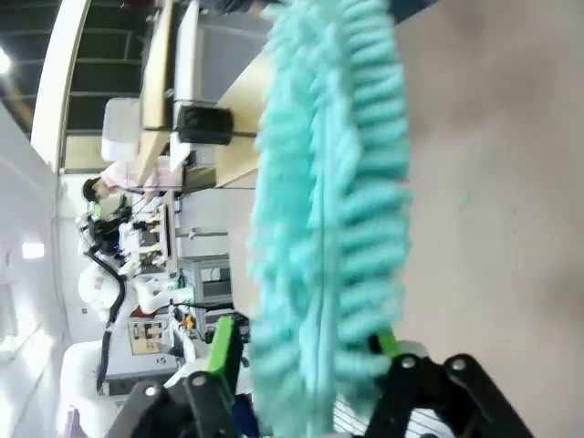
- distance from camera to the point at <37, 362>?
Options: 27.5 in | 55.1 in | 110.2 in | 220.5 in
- 110.2 in
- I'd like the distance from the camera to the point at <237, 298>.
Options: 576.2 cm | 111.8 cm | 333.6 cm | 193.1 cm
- 111.8 cm
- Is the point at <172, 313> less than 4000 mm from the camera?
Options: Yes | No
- Yes
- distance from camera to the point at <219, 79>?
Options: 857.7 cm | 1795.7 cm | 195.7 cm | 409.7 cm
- 195.7 cm
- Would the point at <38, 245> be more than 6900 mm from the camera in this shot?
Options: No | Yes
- No
